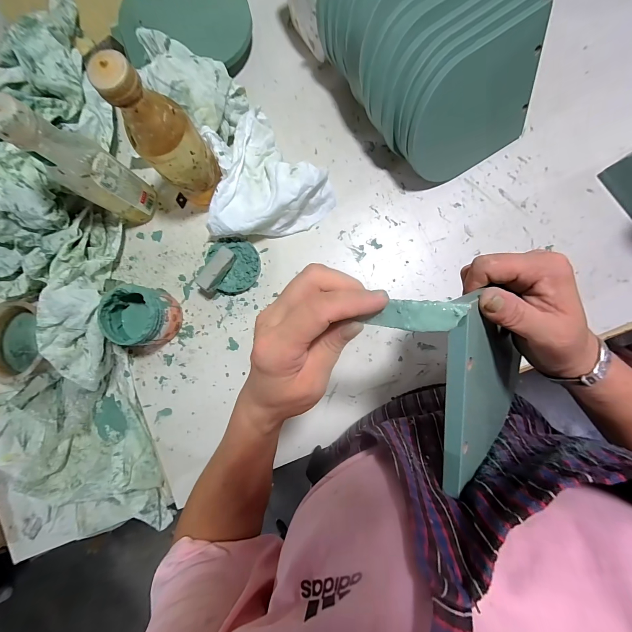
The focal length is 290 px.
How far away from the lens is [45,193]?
0.398 meters

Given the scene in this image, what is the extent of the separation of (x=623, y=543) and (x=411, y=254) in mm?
351

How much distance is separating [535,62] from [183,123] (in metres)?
0.418

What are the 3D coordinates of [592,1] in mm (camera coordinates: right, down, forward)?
(410, -466, 433)

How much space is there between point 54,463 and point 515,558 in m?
0.609

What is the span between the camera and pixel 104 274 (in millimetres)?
462

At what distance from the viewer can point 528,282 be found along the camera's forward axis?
203 mm

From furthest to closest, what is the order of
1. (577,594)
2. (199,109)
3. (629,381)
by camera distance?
(199,109), (629,381), (577,594)

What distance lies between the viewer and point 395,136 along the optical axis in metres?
0.380

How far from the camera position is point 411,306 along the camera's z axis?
18.2 cm

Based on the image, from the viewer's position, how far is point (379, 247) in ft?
1.443

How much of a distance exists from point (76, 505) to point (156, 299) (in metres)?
0.384

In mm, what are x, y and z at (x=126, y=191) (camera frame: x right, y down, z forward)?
(-262, -172, 403)

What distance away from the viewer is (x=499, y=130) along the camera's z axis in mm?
393

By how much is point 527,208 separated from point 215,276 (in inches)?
18.24

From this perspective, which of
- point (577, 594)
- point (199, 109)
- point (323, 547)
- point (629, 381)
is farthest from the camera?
point (199, 109)

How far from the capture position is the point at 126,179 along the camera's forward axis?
15.71 inches

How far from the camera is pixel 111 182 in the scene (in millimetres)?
377

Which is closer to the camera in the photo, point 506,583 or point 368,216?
point 506,583

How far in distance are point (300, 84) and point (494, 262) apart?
447 millimetres

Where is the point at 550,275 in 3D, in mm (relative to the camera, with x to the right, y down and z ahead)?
(157, -27, 195)

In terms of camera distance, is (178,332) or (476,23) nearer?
(476,23)

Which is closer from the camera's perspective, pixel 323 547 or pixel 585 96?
pixel 323 547
